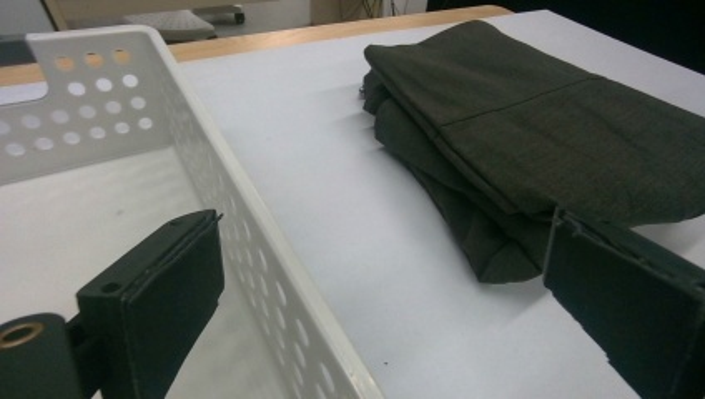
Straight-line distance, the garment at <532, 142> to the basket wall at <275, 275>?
Roughly 188 millimeters.
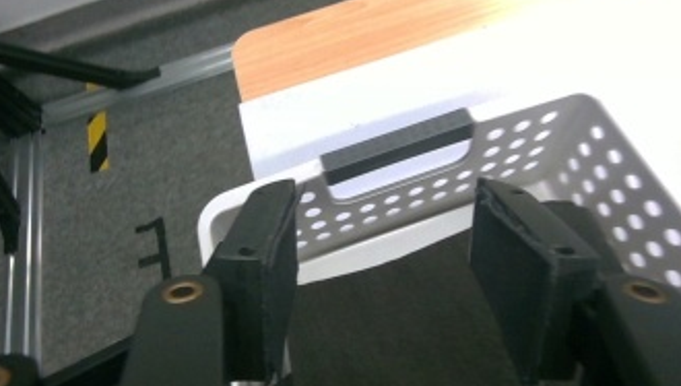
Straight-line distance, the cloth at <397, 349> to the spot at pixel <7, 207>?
Roughly 1214 millimeters.
